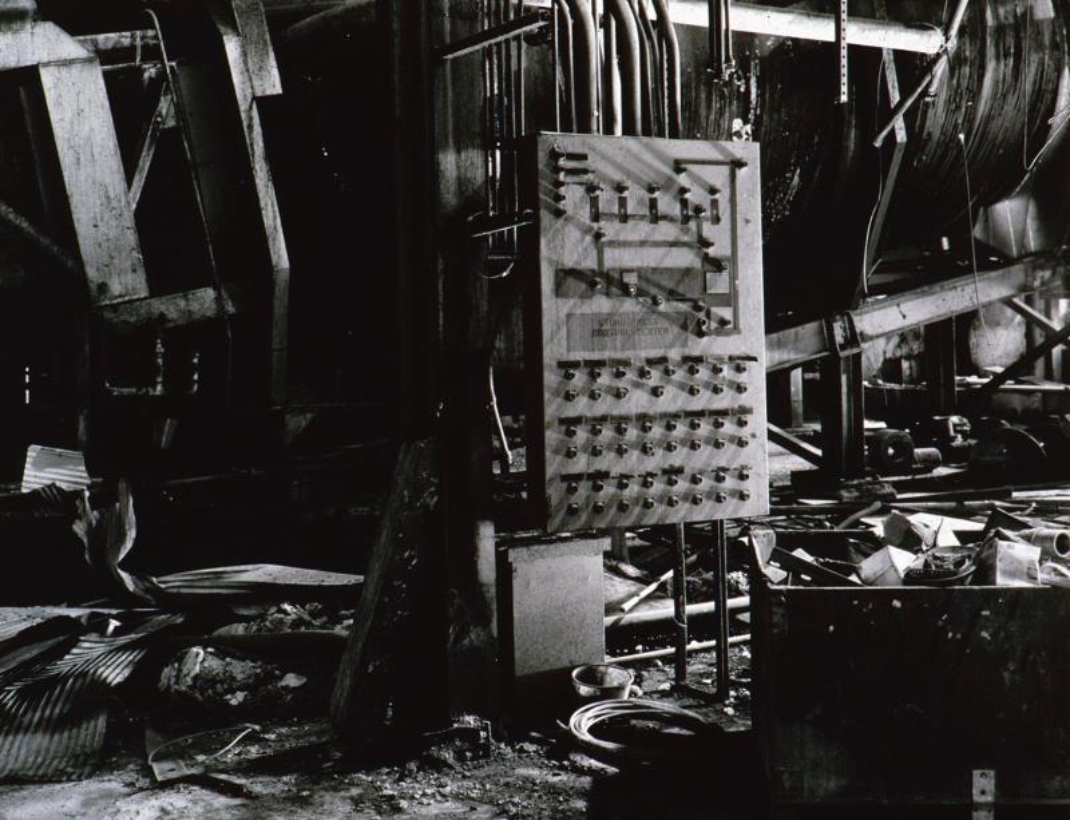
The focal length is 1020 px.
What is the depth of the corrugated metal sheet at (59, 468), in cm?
542.2
